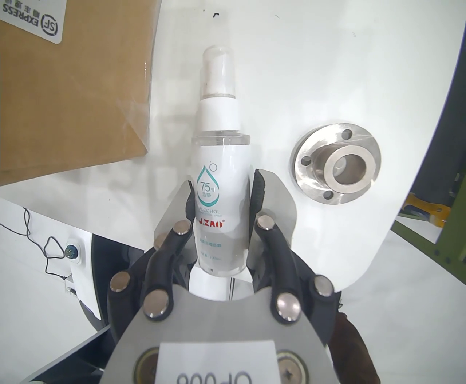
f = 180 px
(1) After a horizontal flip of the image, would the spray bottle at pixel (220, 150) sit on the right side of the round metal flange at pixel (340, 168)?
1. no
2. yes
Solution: 2. yes
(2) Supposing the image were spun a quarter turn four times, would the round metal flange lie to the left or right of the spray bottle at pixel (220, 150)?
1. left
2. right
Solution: 2. right
